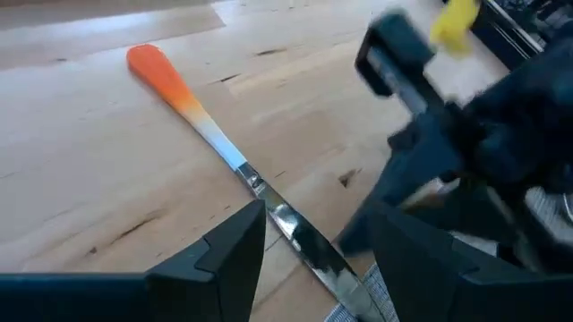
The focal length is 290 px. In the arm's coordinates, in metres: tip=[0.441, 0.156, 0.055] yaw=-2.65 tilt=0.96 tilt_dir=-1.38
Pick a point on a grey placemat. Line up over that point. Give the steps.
Grey placemat: pixel (379, 294)
Going straight down, the gripper lands at: (265, 252)
Offset right in the image ≈ 0.071 m
Offset up in the image ≈ -0.018 m
Image right, in the arm's axes = (cos(yaw), sin(yaw)) = (cos(-2.65), sin(-2.65)) = (-0.882, -0.472)
Image up, in the arm's axes = (-sin(yaw), cos(yaw)) = (0.472, -0.882)
Move = offset right * image right + offset up * image up = 0.071 * (-0.882, -0.472) + (-0.018) * (0.472, -0.882) = (-0.071, -0.018) m
Goal = tip + move = (0.441, 0.156) + (-0.071, -0.018) = (0.370, 0.138) m
Distance to move = sqrt((-0.071)^2 + (-0.018)^2) = 0.073 m
Already lined up (within 0.02 m)? 0.073 >= 0.02, so no
